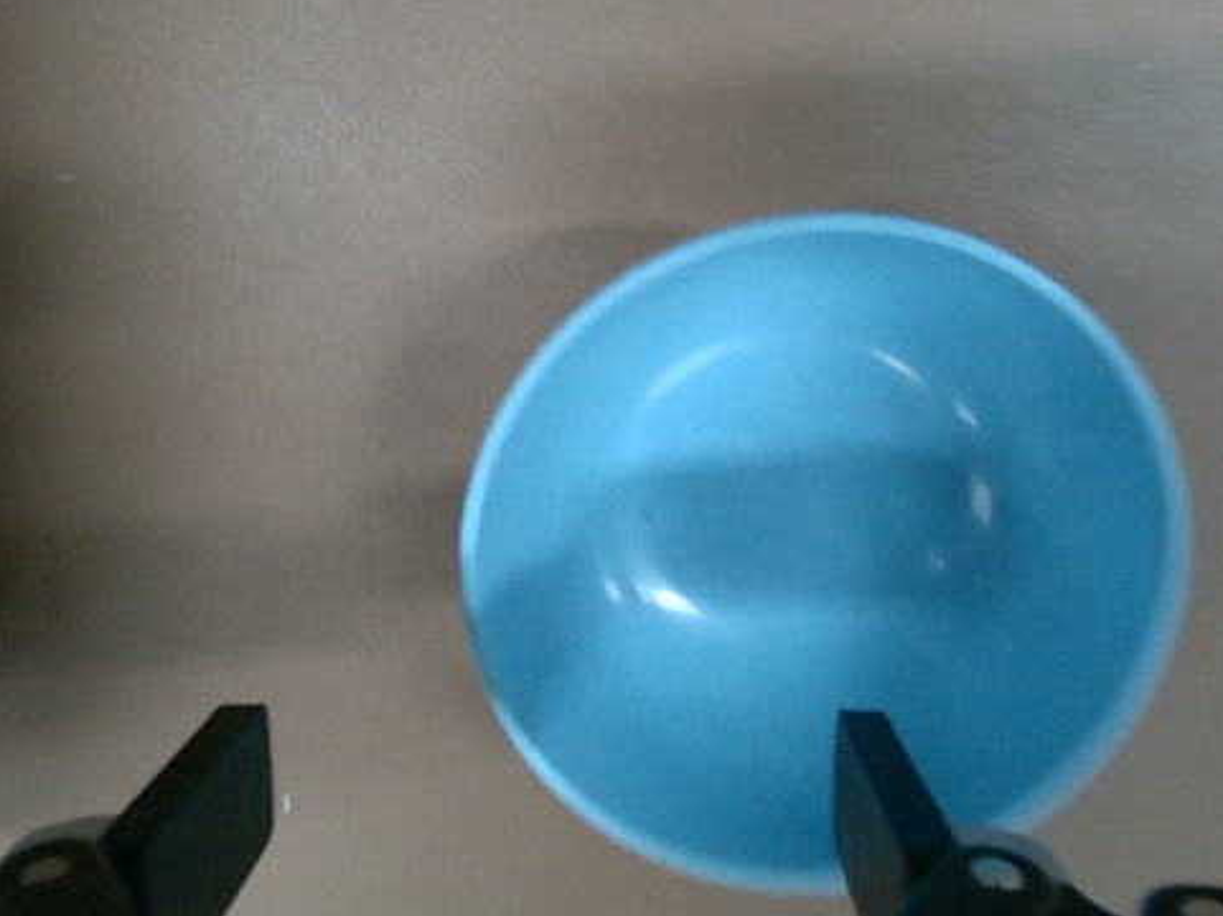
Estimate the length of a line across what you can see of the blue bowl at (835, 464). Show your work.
Physical size: about 14.1 cm
Opposite edges: (479, 657), (1171, 433)
Size in the image = sqrt((1171 - 479)^2 + (657 - 433)^2) = 727 px
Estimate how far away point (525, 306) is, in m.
0.217
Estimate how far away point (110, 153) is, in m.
0.209
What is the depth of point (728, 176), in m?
0.211
